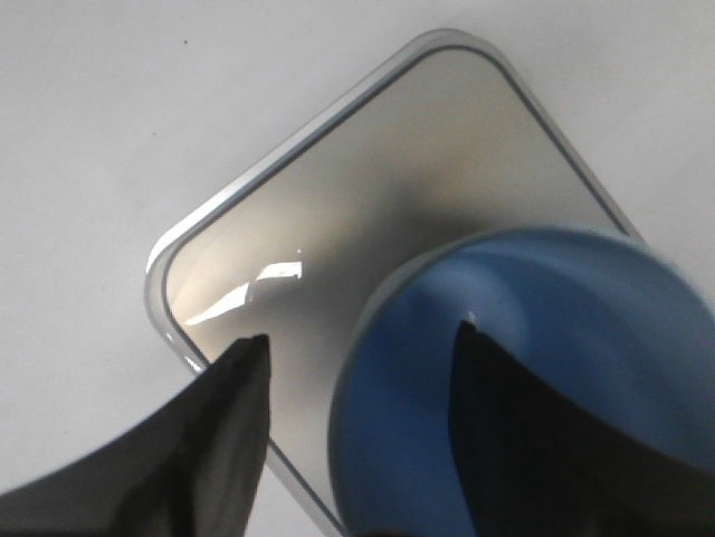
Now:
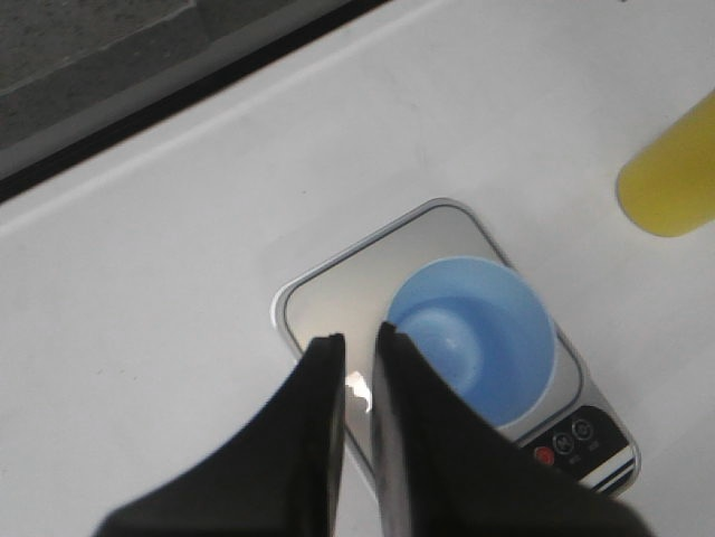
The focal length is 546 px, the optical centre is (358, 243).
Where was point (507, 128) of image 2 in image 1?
out of view
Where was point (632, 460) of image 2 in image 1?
out of view
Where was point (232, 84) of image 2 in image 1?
out of view
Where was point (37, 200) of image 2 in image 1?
out of view
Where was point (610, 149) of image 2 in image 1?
out of view
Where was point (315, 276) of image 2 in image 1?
[228, 211]
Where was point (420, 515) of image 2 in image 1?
on the gripper
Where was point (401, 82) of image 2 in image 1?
out of view
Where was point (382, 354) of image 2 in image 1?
on the gripper
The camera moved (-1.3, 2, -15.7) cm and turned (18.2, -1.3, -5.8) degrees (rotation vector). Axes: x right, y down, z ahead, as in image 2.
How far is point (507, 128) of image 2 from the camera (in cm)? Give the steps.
Same point in image 1: out of view, so can't triangulate
Depth by eye ≈ 39.8 cm
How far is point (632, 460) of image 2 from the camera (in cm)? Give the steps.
Same point in image 1: out of view, so can't triangulate
Depth by eye ≈ 32.0 cm
